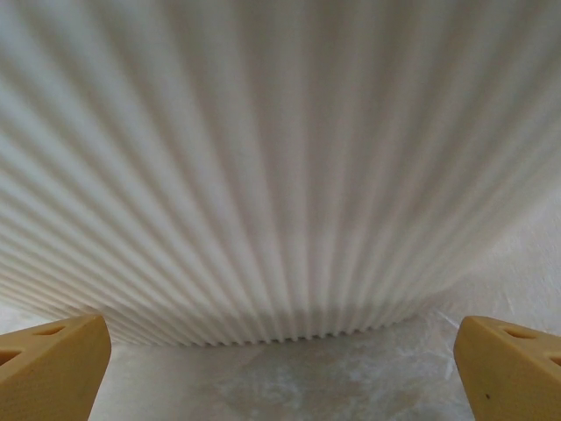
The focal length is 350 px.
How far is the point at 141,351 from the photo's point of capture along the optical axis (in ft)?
0.453

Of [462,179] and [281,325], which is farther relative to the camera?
[281,325]

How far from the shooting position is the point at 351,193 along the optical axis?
2.51 inches

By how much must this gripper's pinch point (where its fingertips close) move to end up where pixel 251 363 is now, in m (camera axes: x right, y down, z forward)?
(-0.011, 0.026, 0.038)

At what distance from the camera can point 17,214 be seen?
0.213ft

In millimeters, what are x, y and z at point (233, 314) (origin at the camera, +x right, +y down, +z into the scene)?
(-14, 34, 109)

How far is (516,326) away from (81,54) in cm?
10.3

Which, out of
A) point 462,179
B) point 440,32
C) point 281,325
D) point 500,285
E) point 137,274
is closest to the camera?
point 440,32

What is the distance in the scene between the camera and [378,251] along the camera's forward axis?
0.083m

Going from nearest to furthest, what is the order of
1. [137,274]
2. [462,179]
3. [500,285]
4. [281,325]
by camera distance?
[462,179]
[137,274]
[281,325]
[500,285]

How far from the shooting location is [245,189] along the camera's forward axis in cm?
6.1

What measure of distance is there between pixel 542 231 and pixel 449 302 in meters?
0.058

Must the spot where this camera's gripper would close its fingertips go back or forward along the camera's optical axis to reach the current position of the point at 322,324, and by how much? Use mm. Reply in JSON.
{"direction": "forward", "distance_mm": 28}

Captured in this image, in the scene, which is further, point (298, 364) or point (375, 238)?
point (298, 364)

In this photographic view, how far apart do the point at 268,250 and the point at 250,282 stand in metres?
0.017

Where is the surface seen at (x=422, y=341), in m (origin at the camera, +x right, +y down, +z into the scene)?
(0.055, 0.051, 0.131)

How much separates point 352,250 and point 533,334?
45 millimetres

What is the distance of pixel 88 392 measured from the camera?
87 mm

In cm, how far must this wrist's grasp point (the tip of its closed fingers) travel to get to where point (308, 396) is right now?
4.7

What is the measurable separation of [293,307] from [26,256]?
0.071m

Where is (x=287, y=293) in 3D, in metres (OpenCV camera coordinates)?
(0.002, 0.024, 0.097)

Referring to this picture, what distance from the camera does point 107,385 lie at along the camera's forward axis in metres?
0.132

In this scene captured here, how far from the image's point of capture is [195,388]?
0.129m

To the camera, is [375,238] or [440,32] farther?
[375,238]

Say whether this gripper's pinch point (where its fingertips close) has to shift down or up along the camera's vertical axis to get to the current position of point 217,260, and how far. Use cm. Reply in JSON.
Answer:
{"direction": "up", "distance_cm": 2.2}

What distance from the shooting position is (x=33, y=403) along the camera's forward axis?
0.225 feet
